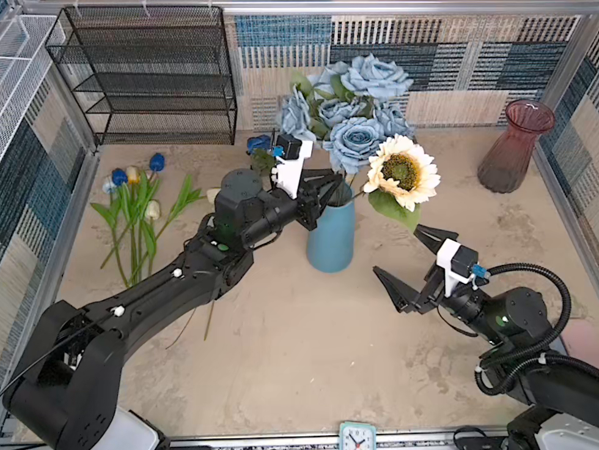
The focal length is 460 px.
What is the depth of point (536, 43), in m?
1.094
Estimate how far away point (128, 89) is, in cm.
116.2
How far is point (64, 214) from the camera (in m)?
1.130
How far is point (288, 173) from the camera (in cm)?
68.7
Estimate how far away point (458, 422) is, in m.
0.799
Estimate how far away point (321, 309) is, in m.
0.936
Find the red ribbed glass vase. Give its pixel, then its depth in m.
(503, 166), 1.050 m
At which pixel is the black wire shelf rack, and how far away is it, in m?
(136, 75), 1.122 m
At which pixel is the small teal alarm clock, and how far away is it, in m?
(357, 441), 0.758 m
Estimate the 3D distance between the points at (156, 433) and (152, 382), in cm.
20.4
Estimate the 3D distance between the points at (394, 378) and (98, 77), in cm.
92.0
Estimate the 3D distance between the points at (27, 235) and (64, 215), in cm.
15.6
